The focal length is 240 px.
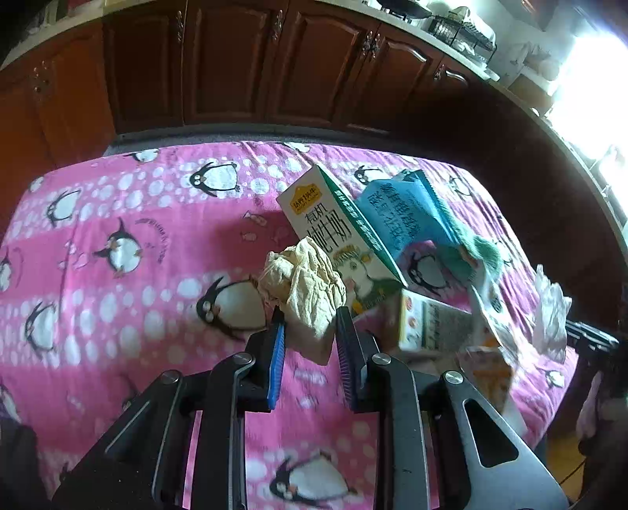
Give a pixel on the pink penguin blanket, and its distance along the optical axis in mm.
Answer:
(118,220), 174 mm

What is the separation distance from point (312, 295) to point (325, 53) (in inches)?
44.73

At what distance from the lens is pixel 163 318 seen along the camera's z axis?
151 millimetres

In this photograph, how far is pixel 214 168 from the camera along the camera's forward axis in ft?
0.77

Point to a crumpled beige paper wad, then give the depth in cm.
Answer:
(302, 283), 11.7 cm

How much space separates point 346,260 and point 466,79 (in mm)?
1547

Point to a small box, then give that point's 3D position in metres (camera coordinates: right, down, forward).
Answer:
(432, 326), at (0.099, 0.056, 0.174)

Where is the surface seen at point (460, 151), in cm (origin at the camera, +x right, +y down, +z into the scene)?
(98.4, -69.5, 125.7)

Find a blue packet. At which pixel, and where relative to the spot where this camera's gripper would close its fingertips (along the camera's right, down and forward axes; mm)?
(397, 212), offset (75, -73, 68)

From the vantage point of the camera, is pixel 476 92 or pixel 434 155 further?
pixel 434 155

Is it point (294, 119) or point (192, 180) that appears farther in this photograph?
point (294, 119)

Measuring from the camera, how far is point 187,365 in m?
0.14

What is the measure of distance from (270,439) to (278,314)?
0.10 m

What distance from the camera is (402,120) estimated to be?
1.19 metres

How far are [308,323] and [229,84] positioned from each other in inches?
44.76

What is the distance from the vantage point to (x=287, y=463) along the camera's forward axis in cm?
12.1

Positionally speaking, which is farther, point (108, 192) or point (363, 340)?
point (108, 192)

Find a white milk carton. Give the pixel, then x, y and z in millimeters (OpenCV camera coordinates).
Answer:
[334,232], at (17, -18, 175)

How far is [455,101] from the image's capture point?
3.453 feet

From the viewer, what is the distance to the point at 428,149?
4.643ft

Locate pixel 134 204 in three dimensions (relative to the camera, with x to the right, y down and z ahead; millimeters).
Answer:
(-171, -52, 187)

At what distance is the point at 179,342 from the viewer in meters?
0.15
